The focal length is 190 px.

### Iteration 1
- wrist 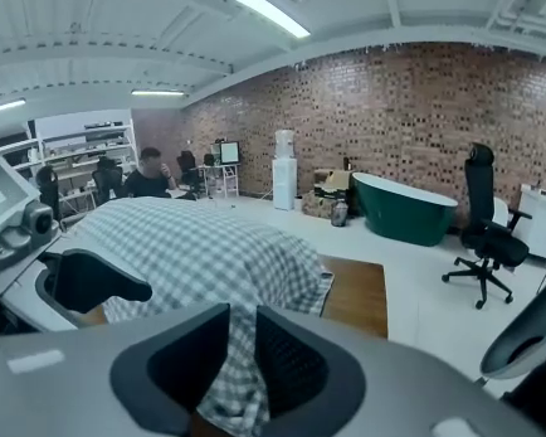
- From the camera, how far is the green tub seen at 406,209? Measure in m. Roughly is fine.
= 1.9
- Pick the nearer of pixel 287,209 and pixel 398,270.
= pixel 398,270

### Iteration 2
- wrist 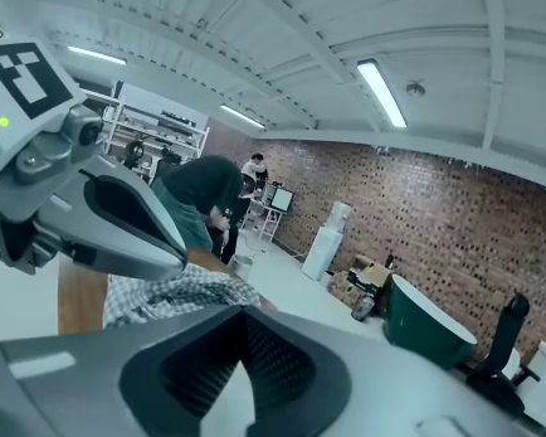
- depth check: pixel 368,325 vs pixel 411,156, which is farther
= pixel 411,156
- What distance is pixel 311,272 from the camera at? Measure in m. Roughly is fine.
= 2.7
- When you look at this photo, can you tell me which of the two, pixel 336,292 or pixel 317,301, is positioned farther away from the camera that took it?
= pixel 336,292
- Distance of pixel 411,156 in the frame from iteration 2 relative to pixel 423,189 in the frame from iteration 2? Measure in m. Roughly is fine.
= 0.5
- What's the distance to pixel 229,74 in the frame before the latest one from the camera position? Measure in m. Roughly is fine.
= 3.3
